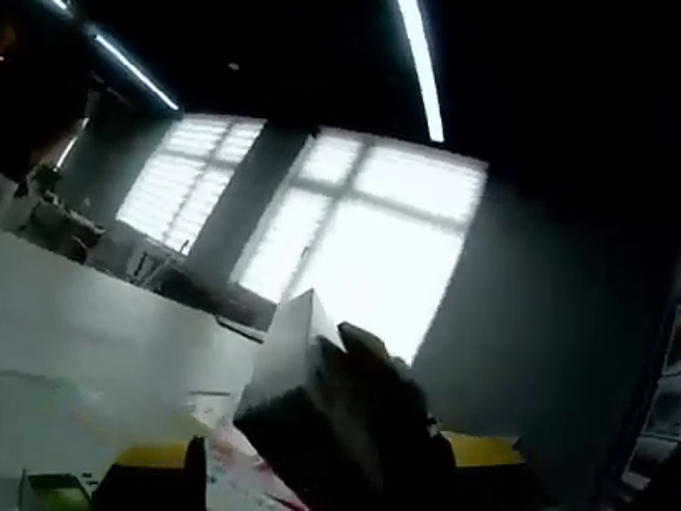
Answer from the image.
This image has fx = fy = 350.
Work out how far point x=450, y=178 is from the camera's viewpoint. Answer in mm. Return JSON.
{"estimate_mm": 2607}
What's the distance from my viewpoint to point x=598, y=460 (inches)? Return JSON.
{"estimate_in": 56.8}
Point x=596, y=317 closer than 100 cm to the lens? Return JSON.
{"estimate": false}
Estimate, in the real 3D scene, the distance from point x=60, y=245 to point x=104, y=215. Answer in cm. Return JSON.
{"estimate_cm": 127.8}
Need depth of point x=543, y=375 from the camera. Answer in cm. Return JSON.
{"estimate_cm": 183.9}
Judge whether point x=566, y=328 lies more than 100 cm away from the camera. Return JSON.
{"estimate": true}
